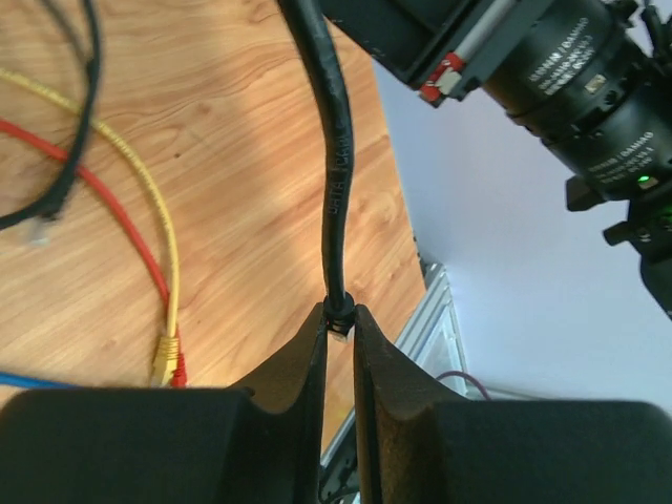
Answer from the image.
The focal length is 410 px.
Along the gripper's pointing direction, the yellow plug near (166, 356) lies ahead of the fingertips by 2 in.
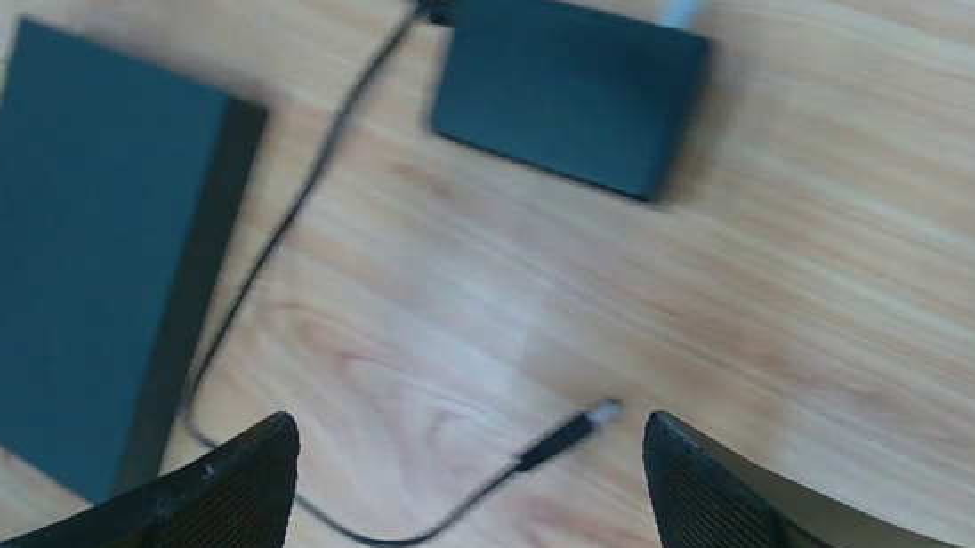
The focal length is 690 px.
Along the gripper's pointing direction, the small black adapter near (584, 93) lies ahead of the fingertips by 3 in.
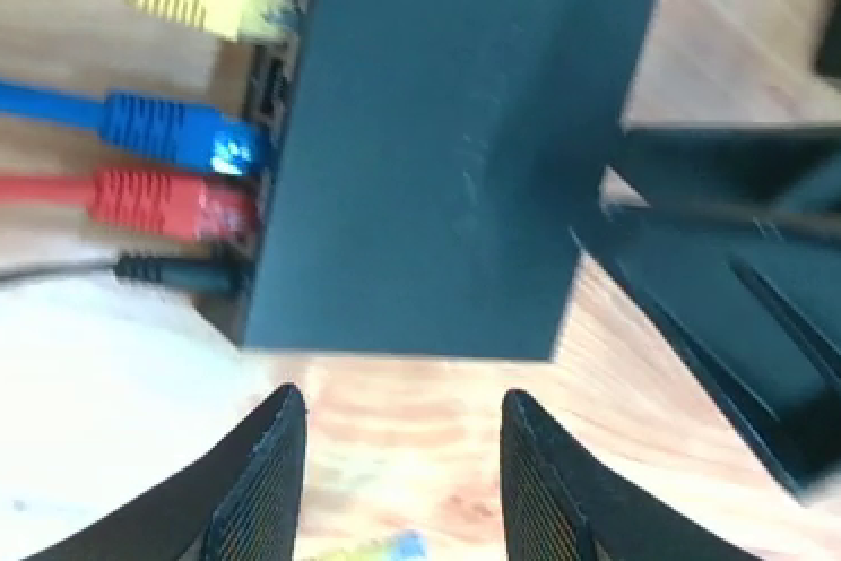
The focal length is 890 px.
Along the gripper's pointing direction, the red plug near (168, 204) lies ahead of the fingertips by 2 in.
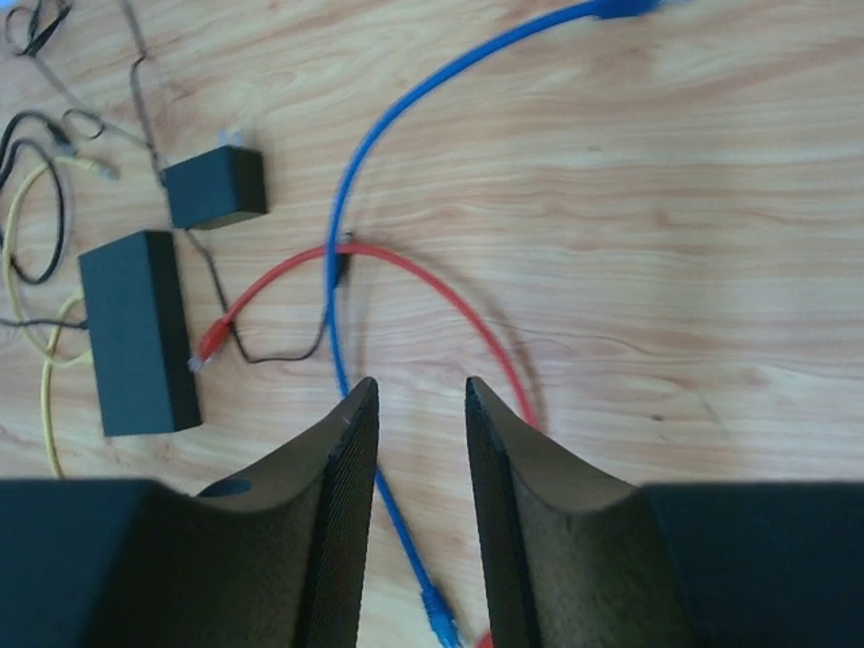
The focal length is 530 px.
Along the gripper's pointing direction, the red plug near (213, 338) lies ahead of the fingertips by 6 in.
